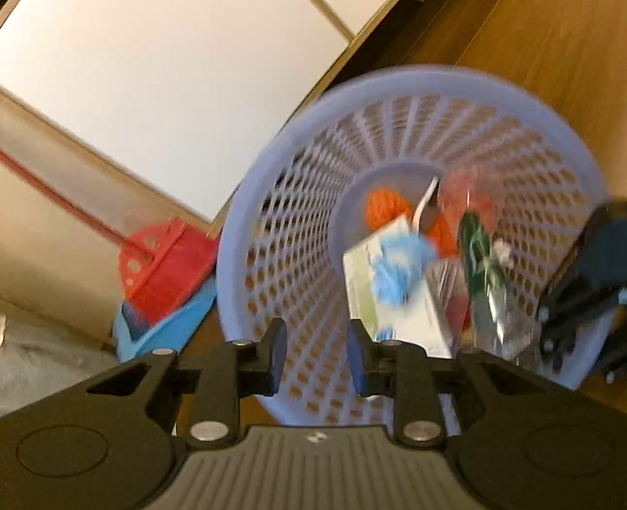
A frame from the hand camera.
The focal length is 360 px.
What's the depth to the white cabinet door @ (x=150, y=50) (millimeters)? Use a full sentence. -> The white cabinet door @ (x=150, y=50) has a depth from the camera of 406 millimeters.
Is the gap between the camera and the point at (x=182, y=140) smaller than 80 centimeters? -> Yes
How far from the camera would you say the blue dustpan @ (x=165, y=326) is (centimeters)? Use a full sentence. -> From where the picture was taken, the blue dustpan @ (x=165, y=326) is about 67.1 centimeters away.
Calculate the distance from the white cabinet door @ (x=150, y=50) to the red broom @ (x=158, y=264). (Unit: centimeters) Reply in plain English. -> Straight-line distance, the white cabinet door @ (x=150, y=50) to the red broom @ (x=158, y=264): 43.5 centimeters.
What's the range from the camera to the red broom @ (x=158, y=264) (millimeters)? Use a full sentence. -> The range from the camera to the red broom @ (x=158, y=264) is 714 millimeters.
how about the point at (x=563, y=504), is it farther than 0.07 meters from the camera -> No
